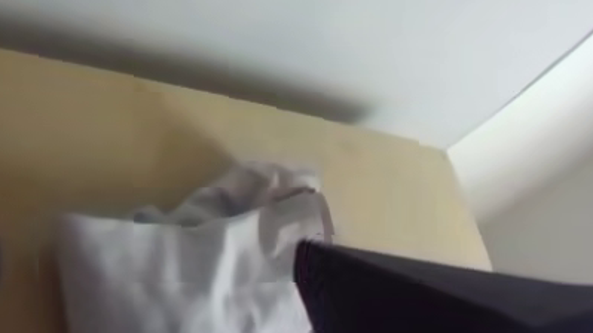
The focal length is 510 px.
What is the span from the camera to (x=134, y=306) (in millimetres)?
335

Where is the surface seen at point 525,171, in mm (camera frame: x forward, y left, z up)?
(1683, -816, -33)

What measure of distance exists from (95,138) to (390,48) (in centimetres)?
53.1

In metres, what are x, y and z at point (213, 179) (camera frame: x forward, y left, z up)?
(0.527, 0.086, -0.013)

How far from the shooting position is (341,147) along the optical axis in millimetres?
715

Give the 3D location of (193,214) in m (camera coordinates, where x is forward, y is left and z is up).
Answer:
(0.456, 0.091, -0.044)

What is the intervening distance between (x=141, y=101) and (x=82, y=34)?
0.155m

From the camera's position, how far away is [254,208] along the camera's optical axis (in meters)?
0.489

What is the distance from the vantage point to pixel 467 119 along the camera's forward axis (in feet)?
3.827

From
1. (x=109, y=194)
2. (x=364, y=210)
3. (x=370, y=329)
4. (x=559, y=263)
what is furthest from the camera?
(x=559, y=263)

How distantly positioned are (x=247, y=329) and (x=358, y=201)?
0.324 meters

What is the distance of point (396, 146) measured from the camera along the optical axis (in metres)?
0.830

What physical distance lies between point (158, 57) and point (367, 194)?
34.1 cm

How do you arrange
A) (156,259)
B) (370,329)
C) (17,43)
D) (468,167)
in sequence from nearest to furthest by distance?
(370,329), (156,259), (17,43), (468,167)

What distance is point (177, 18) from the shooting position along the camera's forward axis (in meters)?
0.615

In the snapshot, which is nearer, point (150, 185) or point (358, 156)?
point (150, 185)

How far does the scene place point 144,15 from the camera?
1.943ft

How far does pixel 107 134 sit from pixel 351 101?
21.63 inches

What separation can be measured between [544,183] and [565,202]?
121 millimetres

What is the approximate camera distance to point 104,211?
0.421 meters

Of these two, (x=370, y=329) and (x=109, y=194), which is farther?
(x=109, y=194)

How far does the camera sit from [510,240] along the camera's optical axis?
2024 mm
